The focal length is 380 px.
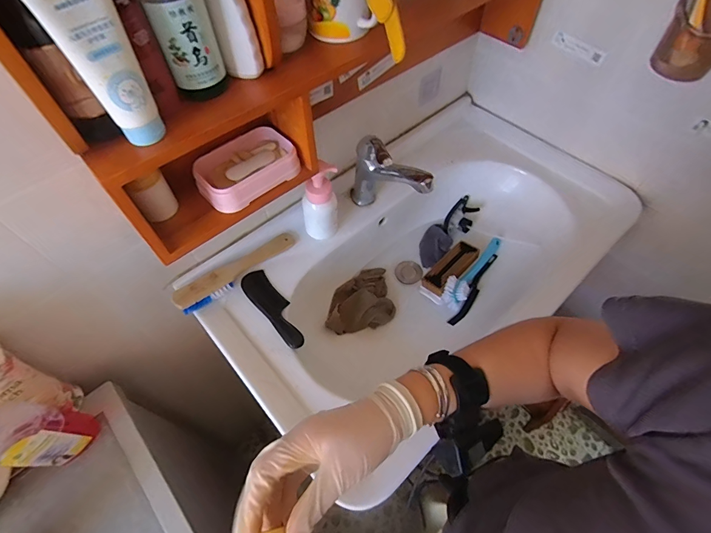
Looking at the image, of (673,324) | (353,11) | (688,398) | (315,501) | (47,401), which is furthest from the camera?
(47,401)

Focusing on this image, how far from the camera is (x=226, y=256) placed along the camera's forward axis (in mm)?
686

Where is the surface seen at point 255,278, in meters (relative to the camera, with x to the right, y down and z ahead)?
(-0.185, 0.022, 0.694)

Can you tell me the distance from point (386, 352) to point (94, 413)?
19.39 inches

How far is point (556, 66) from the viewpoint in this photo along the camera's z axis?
2.477ft

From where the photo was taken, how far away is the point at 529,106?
844 mm

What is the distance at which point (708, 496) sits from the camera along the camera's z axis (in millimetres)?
171

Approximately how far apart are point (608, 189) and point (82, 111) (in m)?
0.908

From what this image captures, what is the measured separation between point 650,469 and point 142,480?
2.043 feet

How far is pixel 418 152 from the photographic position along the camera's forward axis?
0.935m

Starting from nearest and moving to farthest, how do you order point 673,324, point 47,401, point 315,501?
point 673,324, point 315,501, point 47,401

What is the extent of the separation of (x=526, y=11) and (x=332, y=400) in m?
0.781

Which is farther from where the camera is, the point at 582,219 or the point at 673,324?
the point at 582,219

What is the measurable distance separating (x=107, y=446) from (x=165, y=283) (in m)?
0.265

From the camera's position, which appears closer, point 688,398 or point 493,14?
point 688,398

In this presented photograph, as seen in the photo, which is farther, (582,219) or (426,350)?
(582,219)

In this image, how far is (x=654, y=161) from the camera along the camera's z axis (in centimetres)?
72.7

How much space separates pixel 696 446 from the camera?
0.588ft

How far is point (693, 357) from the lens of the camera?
0.632ft

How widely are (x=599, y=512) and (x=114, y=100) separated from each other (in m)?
0.478

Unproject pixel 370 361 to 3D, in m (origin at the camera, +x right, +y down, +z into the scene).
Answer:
(0.027, 0.172, 0.680)

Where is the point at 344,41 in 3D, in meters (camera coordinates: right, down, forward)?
(-0.014, -0.296, 0.493)

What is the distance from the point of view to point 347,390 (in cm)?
61.5
